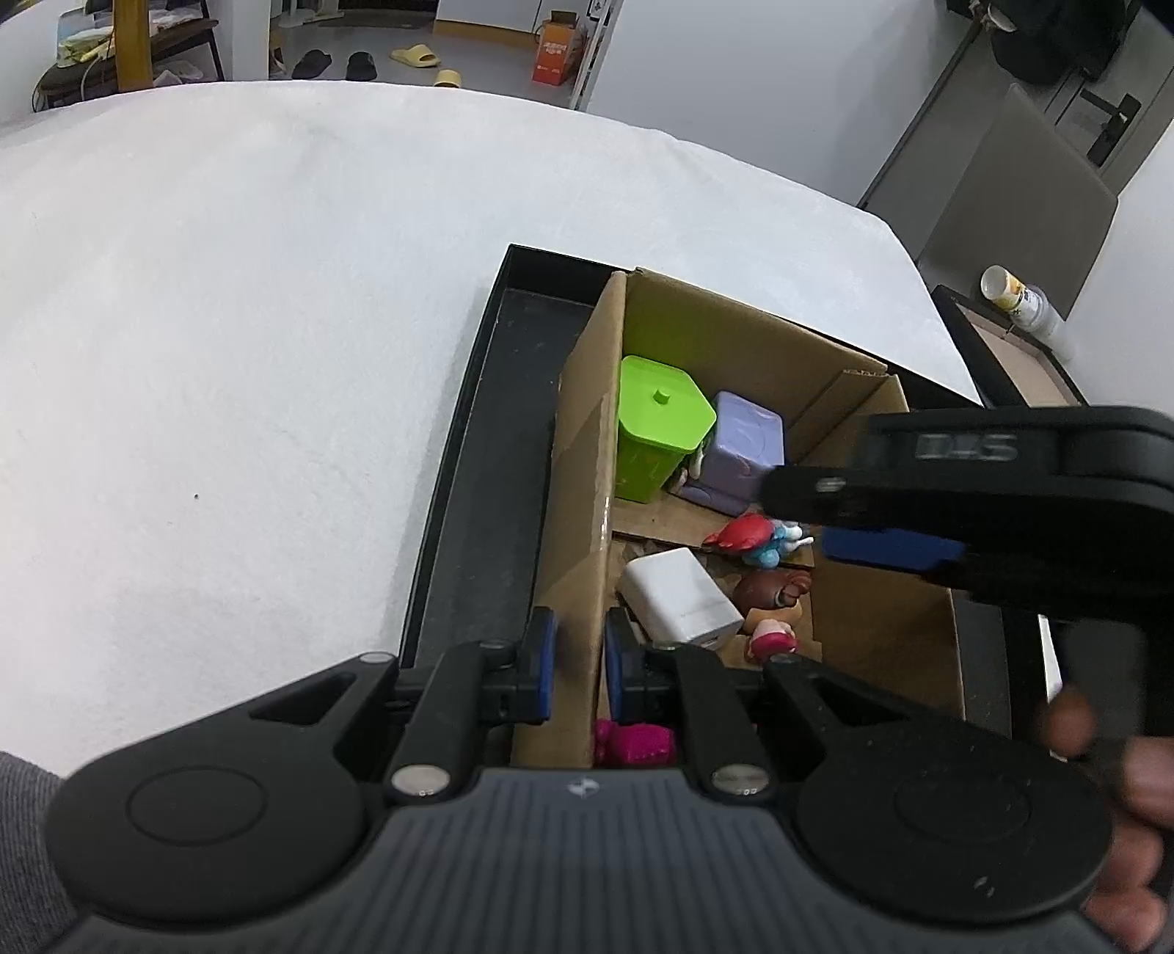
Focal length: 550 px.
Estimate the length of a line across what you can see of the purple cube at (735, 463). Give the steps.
Physical size ≈ 5.3 cm
Opposite edges: (716, 510), (759, 406)
Apparent size = √((759 - 716)² + (510 - 406)²) = 113 px
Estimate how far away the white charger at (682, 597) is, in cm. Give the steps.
Physical size ≈ 3.4 cm
Opposite edges: (644, 628), (709, 576)
Apparent size = √((709 - 644)² + (628 - 576)²) = 83 px
Depth = focal length × physical size / apparent size = 550 × 3.4 / 83 = 22.5 cm
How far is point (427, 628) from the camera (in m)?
0.20
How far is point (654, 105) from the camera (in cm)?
116.9
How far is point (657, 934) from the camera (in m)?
0.04
